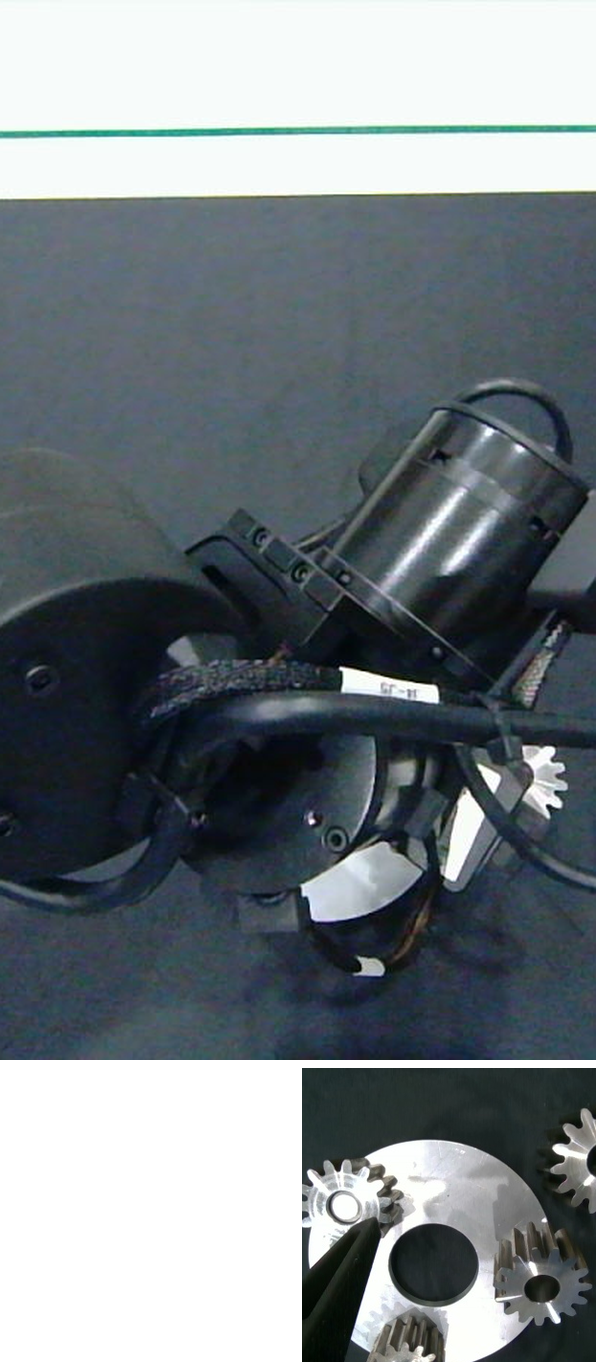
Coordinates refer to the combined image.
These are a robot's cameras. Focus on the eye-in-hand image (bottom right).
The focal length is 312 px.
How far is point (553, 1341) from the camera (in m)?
0.206
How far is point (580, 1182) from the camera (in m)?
0.146
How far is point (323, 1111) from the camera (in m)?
0.156
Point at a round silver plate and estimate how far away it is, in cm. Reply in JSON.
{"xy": [456, 1183], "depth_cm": 16.4}
